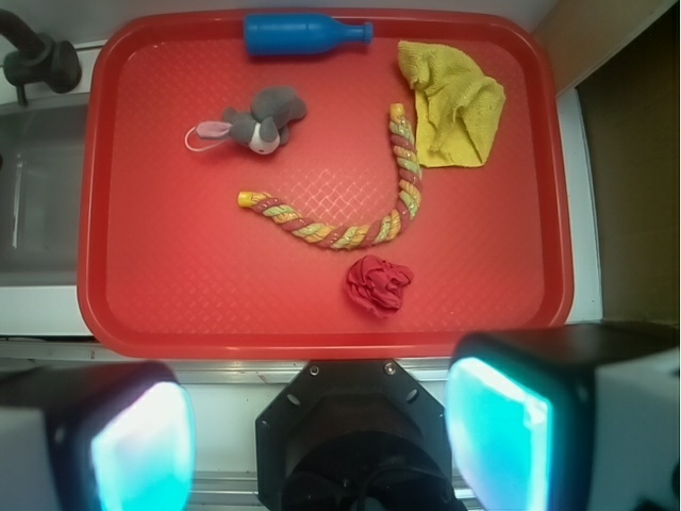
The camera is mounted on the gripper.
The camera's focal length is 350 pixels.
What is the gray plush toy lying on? The red tray
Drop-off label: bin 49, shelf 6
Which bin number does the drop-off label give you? Bin 49
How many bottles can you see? There is one bottle.
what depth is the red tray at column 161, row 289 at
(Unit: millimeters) 287 mm
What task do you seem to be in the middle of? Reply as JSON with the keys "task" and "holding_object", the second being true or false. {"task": "picking up or sorting assorted items from a tray", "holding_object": false}
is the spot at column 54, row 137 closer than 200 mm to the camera nope
